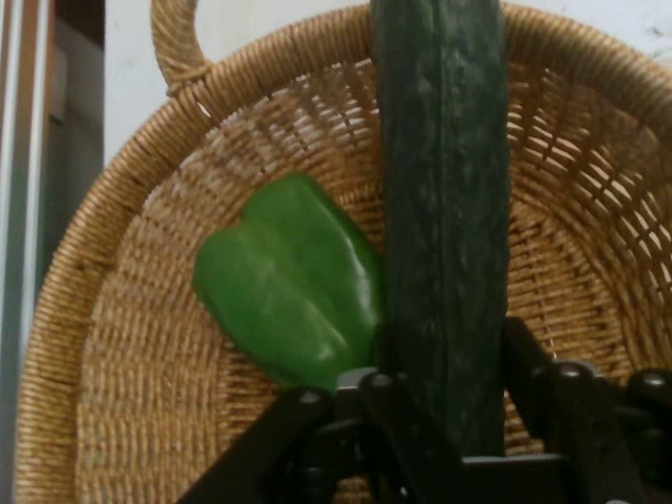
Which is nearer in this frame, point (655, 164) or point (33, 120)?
point (655, 164)

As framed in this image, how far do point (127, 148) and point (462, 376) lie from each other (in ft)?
0.52

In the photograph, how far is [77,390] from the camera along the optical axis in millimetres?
257

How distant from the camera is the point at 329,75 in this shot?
25.3 centimetres

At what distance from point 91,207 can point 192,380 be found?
3.43 inches

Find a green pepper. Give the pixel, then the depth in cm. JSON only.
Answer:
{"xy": [289, 285], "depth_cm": 21.6}

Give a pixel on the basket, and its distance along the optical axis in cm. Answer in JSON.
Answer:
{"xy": [127, 316], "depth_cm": 27.2}

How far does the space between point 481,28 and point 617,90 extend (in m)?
0.06

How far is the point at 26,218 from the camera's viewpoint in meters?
0.53

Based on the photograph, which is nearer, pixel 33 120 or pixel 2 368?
pixel 2 368

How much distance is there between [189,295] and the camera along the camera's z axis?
0.29 meters

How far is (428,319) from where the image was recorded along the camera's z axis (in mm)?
171

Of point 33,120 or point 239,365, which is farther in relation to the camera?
point 33,120

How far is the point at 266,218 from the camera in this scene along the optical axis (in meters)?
0.23

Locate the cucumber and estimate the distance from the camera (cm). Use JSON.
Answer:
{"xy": [446, 210], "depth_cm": 16.8}

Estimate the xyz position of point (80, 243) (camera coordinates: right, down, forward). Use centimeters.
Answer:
(-10.2, -0.3, 25.3)

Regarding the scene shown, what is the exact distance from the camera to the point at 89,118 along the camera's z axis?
0.70m

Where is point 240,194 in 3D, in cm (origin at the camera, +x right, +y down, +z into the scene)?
(-4.3, -2.6, 28.7)

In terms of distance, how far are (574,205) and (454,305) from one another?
4.13 inches

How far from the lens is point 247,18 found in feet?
1.21
